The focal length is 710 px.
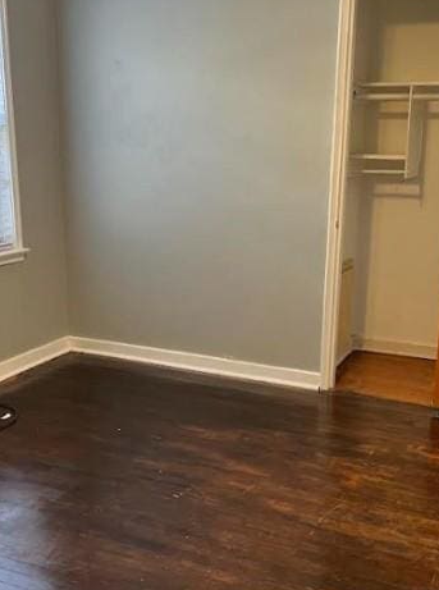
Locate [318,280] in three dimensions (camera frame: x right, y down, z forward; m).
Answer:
(0.56, -0.08, 4.07)

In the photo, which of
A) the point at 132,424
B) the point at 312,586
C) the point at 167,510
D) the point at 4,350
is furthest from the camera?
the point at 4,350

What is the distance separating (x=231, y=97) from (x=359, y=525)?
97.5 inches

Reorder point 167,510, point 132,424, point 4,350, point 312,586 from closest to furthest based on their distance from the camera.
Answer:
point 312,586
point 167,510
point 132,424
point 4,350

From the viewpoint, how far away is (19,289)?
4.40 m

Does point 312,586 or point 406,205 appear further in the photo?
point 406,205

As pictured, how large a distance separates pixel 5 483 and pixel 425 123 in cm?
327

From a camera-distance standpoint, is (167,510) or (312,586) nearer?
(312,586)

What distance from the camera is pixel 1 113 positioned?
13.5 ft

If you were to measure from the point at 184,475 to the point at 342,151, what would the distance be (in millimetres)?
1924

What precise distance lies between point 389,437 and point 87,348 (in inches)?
88.3

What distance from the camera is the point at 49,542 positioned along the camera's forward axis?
8.47 ft

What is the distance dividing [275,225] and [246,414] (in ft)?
3.61

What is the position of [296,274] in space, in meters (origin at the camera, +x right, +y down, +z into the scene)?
(0.44, -0.12, 4.12)

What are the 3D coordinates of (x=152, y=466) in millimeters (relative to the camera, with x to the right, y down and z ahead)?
(-298, 771, 3169)

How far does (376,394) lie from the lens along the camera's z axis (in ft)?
13.4

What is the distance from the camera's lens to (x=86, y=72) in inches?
175

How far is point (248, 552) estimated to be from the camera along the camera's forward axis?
8.20 ft

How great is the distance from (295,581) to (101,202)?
2896mm

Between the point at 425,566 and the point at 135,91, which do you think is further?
the point at 135,91

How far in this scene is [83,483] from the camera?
9.90 ft

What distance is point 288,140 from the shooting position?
3.98m

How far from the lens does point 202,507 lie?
282 cm
